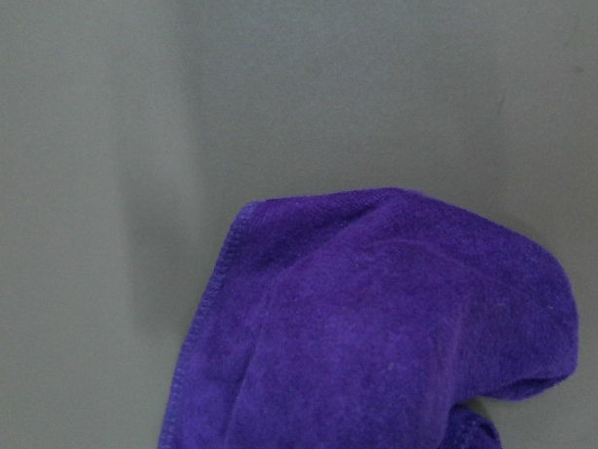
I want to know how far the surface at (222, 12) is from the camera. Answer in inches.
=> 7.3
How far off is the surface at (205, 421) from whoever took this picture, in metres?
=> 0.186
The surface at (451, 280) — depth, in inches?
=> 6.5
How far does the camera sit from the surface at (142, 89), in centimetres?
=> 19.0
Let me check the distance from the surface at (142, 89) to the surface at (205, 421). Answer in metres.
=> 0.139
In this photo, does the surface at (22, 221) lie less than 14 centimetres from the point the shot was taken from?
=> Nope.
